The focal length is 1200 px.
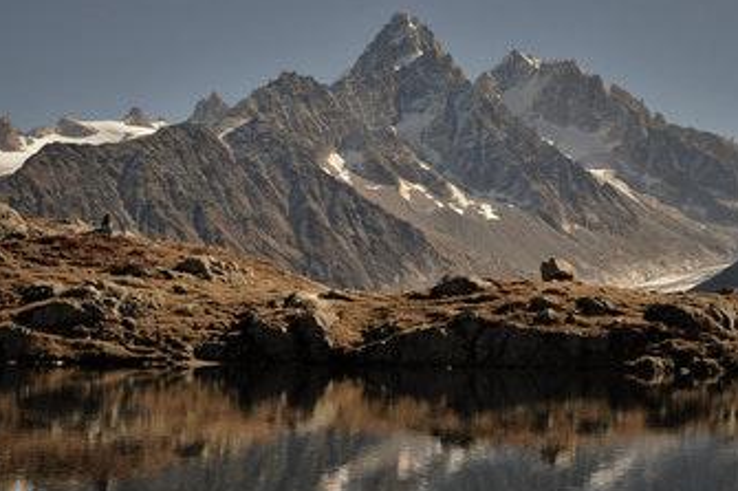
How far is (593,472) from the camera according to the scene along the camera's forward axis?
7376cm

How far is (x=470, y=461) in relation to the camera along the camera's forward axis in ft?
257

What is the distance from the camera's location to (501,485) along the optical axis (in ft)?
229

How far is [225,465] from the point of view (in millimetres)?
74448

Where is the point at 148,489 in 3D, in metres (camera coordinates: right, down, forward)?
(-11.97, 13.34, 65.77)

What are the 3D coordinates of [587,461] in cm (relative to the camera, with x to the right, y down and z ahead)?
(1419, 1407, 7788)

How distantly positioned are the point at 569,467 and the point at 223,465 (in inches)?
851

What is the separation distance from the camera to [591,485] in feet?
228

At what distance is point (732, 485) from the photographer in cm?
7156

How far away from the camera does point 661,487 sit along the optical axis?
69.8 metres

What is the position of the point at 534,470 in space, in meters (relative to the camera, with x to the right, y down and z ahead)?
(10.36, 14.11, 75.10)

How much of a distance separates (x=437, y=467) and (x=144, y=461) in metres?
18.2

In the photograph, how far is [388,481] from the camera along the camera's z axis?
70.9 metres

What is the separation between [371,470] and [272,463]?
644cm

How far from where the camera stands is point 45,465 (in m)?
71.1

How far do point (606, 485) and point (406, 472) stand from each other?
1223 cm
